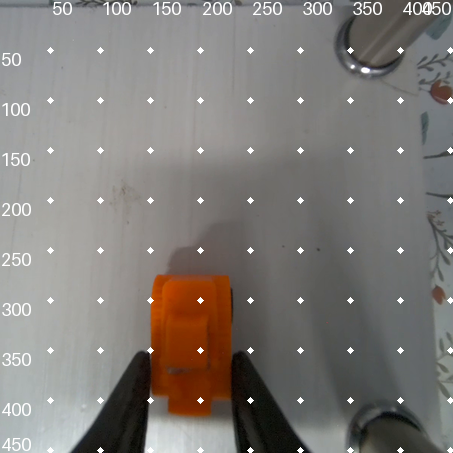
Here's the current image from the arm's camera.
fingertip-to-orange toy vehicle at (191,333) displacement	Right by 0.1 cm, up by 2.7 cm, back by 1.0 cm
